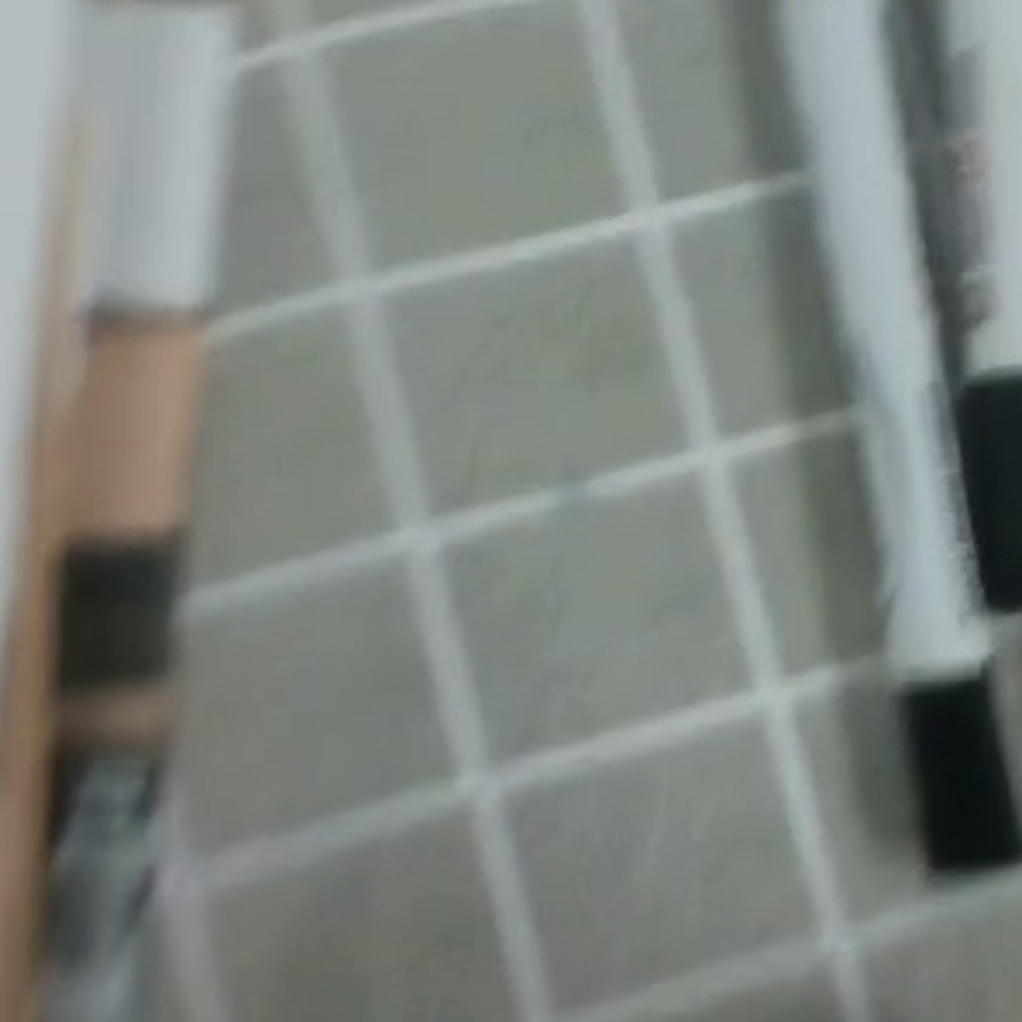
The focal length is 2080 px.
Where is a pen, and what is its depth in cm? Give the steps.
Location: (844, 94)
Endpoints: (863, 410), (948, 396)
Size in pixels = √((948 - 863)² + (410 - 396)²) = 86 px
Physical size ≈ 1.4 cm
Depth = focal length × physical size / size in pixels = 2080 × 1.4 / 86 = 33.9 cm
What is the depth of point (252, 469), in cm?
31.8
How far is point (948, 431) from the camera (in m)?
0.331
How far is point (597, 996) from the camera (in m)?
0.320
